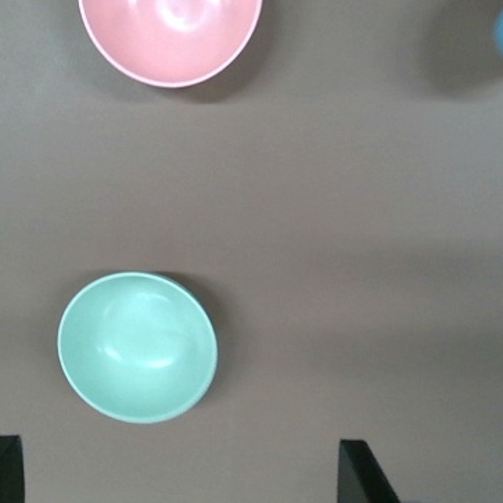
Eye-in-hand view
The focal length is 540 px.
will need to grip the green bowl, how wide is it
(in metres) Answer: 0.140
What depth would a depth sensor at the camera report for the green bowl? (in metres) Answer: 0.502
